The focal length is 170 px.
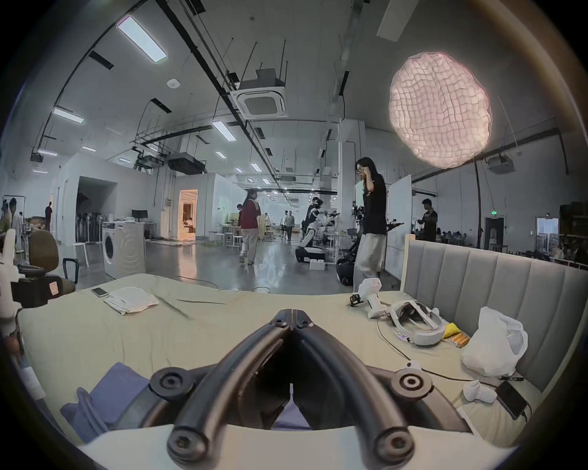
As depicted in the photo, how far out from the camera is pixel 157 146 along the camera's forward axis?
464.5 centimetres

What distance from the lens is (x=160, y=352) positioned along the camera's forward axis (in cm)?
34.5

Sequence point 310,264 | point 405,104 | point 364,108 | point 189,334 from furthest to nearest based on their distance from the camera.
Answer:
point 364,108 → point 310,264 → point 405,104 → point 189,334

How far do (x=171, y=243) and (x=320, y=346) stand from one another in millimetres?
6636

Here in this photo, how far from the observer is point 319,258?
3.84 metres

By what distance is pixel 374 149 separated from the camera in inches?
228.80

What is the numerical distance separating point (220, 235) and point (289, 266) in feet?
12.45

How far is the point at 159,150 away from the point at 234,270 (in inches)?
241.62

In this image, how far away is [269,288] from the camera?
2296 mm

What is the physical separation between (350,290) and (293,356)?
241.6 centimetres

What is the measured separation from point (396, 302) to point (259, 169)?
741.4 cm

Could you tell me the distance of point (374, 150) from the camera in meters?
5.82

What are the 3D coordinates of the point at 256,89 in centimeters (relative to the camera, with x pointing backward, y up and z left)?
(-224.0, 250.3, 64.4)

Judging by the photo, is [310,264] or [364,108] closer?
[310,264]

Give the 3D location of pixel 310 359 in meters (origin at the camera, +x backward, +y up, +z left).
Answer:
(-0.068, -0.058, -0.008)

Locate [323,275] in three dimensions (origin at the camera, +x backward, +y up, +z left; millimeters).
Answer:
(-2990, -716, -515)

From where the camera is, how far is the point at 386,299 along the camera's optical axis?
34.29 inches

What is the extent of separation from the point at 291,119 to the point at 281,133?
0.89m

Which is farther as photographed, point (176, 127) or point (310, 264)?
point (176, 127)

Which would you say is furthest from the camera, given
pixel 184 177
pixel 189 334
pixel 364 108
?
pixel 184 177

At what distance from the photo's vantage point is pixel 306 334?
7.8cm

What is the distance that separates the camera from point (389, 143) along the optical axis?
565.5cm

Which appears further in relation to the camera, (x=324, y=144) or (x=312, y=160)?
(x=312, y=160)
